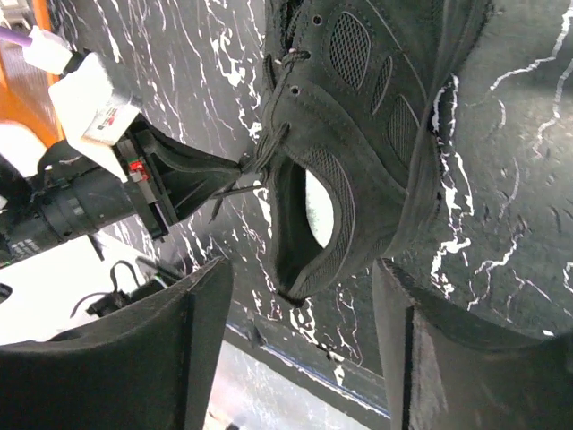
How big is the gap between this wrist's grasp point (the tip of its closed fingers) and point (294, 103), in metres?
0.072

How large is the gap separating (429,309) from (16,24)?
613 millimetres

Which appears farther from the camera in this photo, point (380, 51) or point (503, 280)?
point (503, 280)

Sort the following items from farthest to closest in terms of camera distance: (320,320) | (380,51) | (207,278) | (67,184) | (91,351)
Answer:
1. (320,320)
2. (67,184)
3. (380,51)
4. (207,278)
5. (91,351)

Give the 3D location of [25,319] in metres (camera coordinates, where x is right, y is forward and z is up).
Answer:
(-0.545, 0.856, -0.220)

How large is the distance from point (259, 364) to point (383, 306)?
1.853ft

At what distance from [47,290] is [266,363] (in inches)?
21.79

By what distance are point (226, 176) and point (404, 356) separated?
12.09 inches

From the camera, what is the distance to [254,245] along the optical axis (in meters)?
0.452

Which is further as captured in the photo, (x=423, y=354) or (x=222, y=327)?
(x=222, y=327)

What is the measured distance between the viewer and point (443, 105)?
226mm

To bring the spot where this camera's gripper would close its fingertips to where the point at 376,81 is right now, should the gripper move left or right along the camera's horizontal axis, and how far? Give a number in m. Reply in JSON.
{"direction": "right", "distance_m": 0.036}

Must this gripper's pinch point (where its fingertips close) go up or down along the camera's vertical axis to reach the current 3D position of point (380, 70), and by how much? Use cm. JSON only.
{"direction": "up", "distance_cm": 8.5}

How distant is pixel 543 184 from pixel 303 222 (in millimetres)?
142

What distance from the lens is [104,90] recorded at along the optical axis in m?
0.236

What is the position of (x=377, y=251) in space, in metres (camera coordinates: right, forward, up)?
(0.056, 0.235, -0.022)

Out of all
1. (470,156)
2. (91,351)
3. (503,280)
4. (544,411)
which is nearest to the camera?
(544,411)

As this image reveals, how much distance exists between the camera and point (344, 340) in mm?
427

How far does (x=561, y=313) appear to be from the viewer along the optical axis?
236mm

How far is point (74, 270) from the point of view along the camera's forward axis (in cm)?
90.5

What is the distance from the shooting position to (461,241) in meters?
0.262

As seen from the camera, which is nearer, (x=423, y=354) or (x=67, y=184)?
(x=423, y=354)

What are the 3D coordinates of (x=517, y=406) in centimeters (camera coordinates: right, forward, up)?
(2.9, 4.6, -2.4)

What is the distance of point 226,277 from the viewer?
0.137m

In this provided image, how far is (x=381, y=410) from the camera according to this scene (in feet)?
1.469

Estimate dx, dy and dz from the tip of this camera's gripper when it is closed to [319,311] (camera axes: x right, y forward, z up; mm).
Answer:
(32, 282, -88)

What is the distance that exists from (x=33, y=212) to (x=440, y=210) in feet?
0.947
